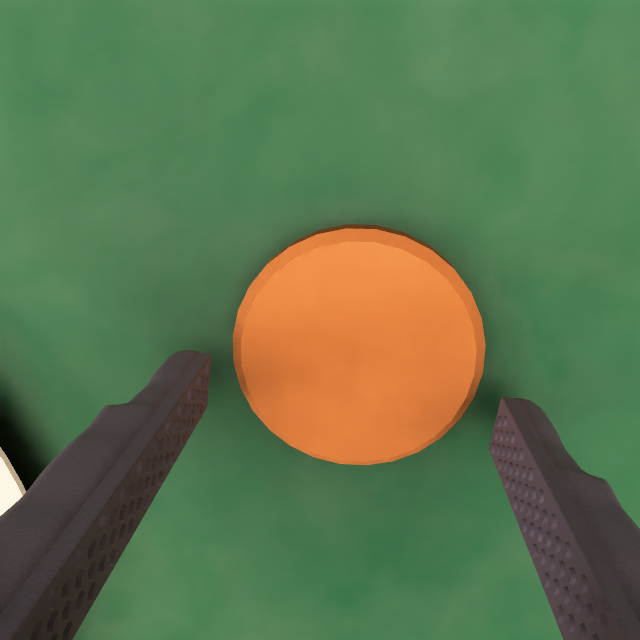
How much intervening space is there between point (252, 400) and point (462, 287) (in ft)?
0.223

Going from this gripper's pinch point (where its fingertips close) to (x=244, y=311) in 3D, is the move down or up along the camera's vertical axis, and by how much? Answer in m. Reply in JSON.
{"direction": "up", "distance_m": 0.025}

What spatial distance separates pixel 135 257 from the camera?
0.173m

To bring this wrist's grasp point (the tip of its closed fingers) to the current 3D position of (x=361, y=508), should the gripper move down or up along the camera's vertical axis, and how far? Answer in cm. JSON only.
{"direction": "down", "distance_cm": 3.9}

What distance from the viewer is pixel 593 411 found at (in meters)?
0.176

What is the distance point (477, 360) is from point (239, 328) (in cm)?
6.7

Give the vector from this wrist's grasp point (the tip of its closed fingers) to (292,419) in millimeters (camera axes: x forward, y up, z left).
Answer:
(6, -6, 17)

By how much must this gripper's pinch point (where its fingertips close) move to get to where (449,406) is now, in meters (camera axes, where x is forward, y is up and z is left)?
(0.001, -0.002, -0.028)

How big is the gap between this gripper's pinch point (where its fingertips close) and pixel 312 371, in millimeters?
14

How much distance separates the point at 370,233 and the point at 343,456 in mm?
66

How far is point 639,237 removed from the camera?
0.160 meters

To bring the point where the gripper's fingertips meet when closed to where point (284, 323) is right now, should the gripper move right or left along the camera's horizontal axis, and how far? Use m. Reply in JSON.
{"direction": "left", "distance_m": 0.019}

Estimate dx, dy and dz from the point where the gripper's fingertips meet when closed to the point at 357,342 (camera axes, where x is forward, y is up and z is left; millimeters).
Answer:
(-3, 17, -2)

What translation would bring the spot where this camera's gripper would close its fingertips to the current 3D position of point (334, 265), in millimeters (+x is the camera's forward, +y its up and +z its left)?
(-9, 38, 5)

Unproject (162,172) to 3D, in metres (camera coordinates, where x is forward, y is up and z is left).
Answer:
(0.165, 0.041, 0.044)

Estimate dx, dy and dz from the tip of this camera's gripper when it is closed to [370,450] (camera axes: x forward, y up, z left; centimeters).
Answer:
(0.7, -1.5, -0.6)

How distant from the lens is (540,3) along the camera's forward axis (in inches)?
5.72

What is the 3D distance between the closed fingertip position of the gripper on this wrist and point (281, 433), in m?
0.024

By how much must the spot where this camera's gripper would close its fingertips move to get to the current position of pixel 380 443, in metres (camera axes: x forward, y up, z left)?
(0.006, -0.013, -0.009)

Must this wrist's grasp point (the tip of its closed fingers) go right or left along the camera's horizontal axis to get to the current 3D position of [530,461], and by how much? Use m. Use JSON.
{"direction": "right", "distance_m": 0.039}
